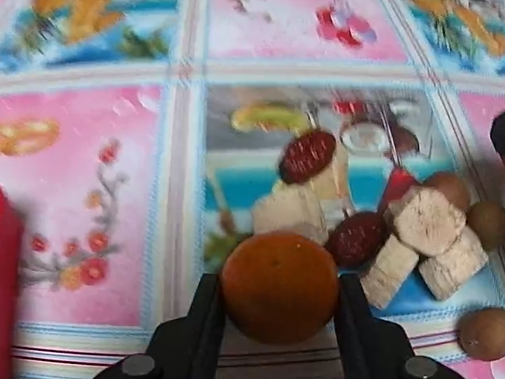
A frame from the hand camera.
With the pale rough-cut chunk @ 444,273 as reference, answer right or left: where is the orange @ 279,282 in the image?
left
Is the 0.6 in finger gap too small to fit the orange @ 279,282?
yes
